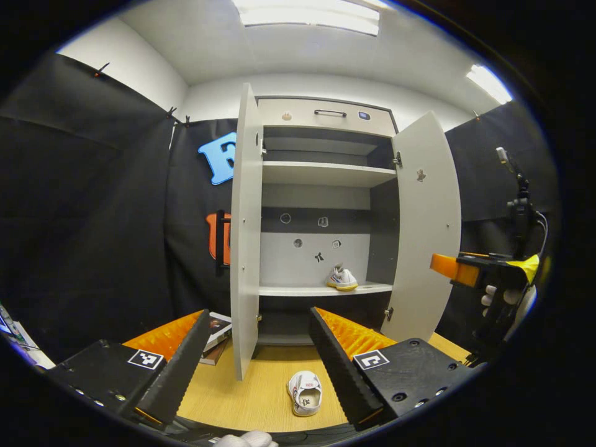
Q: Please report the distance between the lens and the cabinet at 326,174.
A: about 649 millimetres
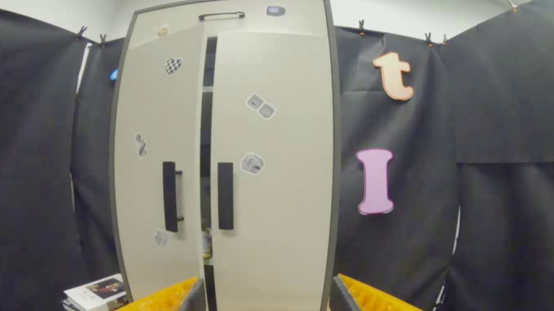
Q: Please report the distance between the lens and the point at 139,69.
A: about 496 millimetres
